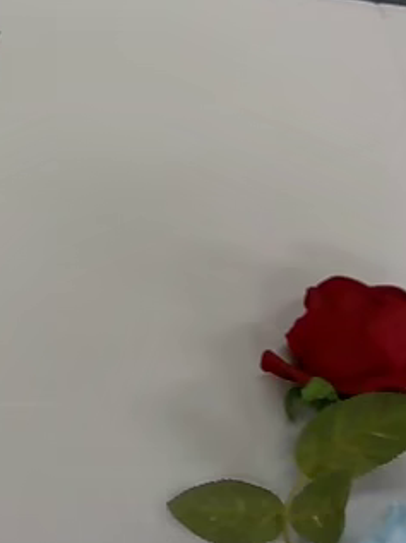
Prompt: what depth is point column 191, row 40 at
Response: about 45 centimeters

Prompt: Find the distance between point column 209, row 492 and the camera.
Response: about 35 centimeters

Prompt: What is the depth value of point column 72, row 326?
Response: about 35 centimeters

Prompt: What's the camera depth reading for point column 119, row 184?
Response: about 39 centimeters

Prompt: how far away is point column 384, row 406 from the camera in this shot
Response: about 34 centimeters

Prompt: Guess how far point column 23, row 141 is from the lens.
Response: about 38 centimeters

